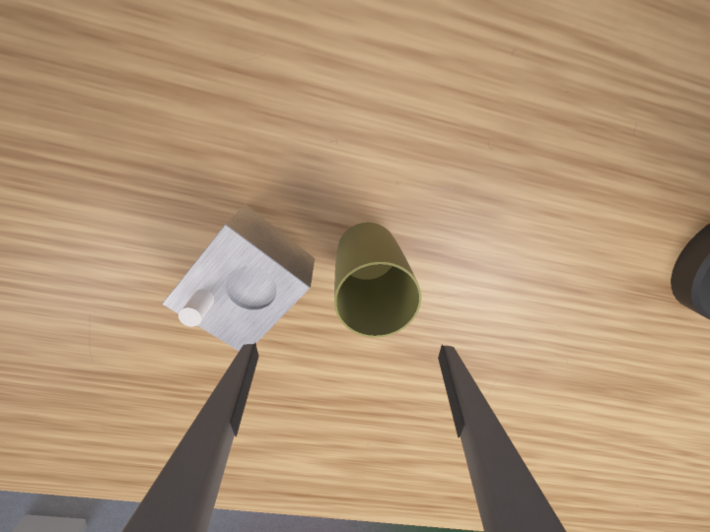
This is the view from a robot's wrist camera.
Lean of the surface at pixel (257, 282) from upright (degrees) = 90
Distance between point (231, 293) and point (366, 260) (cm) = 9
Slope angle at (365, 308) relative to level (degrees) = 89
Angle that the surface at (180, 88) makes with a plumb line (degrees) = 90
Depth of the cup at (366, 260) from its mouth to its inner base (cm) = 7
